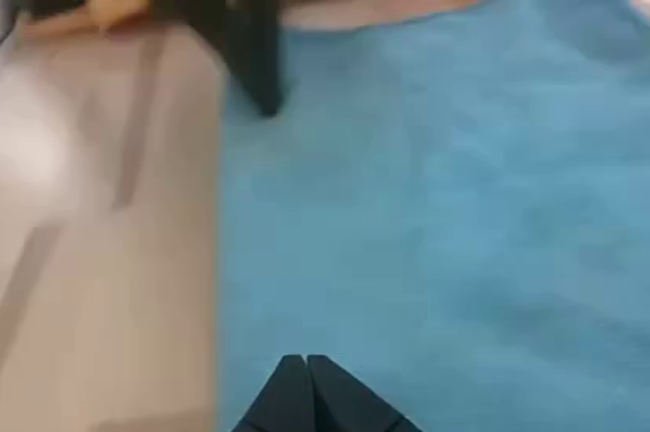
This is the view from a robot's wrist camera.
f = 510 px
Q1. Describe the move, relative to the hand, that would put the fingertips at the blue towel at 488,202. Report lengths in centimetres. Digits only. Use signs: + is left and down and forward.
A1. [-6.9, -2.1, +7.6]

